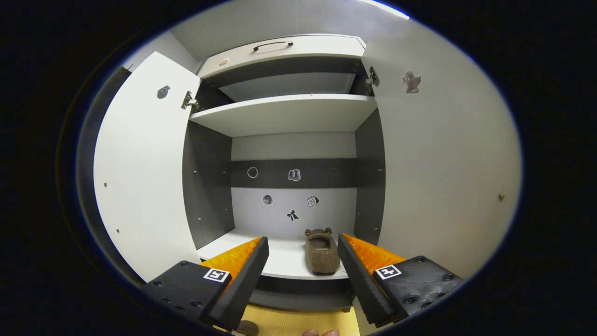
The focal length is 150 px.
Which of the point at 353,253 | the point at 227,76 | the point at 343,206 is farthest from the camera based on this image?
the point at 343,206

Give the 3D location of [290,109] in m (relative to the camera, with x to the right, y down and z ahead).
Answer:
(-0.021, -0.168, 0.327)

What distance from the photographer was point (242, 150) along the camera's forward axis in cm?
58.5

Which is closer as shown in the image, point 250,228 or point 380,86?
point 380,86

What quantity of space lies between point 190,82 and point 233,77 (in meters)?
0.131

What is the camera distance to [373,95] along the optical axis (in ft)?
0.903

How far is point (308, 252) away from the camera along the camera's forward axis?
12.02 inches

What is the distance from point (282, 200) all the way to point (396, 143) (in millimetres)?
459

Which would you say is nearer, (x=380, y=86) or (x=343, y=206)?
(x=380, y=86)

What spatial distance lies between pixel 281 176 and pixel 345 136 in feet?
1.003

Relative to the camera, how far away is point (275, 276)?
273mm

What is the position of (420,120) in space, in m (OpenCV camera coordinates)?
(0.152, -0.073, 0.131)

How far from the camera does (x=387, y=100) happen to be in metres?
0.202

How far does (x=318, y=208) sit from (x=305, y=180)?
134 mm

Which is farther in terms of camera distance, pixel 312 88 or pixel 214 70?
pixel 312 88

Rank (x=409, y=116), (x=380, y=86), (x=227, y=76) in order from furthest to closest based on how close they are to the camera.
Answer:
1. (x=227, y=76)
2. (x=380, y=86)
3. (x=409, y=116)

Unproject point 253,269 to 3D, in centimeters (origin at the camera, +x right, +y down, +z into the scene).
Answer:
(-3.5, 8.4, 8.7)

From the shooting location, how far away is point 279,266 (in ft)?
1.037

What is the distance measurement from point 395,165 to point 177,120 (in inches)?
18.63

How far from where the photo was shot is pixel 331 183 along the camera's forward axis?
0.549 metres

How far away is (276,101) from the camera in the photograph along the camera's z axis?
27.9 centimetres

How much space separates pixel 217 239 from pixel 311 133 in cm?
58.2

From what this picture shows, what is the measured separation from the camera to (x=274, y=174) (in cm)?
57.1
